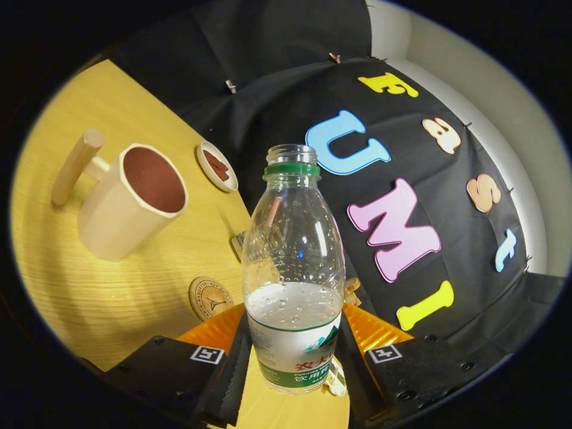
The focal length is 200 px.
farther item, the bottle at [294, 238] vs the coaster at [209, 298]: The coaster
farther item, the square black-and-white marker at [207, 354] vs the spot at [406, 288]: The spot at [406, 288]
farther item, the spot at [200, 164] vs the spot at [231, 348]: The spot at [200, 164]
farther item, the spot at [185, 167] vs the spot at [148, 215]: The spot at [185, 167]
